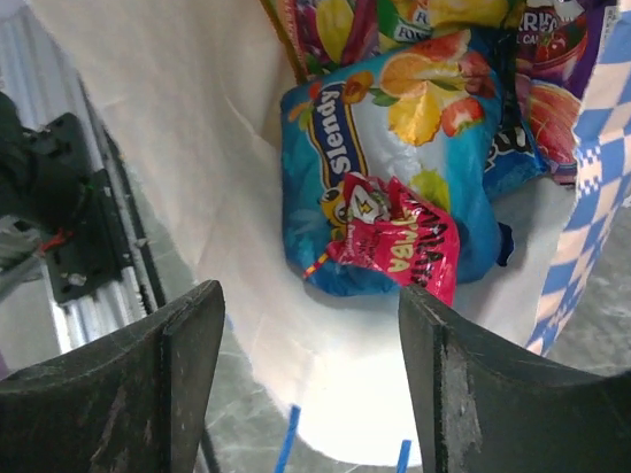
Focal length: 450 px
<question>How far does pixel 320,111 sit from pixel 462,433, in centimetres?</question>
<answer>28.3 cm</answer>
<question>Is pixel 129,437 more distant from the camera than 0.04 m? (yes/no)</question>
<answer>yes</answer>
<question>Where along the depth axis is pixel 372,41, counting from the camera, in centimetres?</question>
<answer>34.5 cm</answer>
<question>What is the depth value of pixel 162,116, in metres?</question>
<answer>0.214 m</answer>
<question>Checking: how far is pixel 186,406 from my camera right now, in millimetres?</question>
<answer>114 mm</answer>
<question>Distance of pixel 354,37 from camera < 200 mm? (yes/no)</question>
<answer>no</answer>
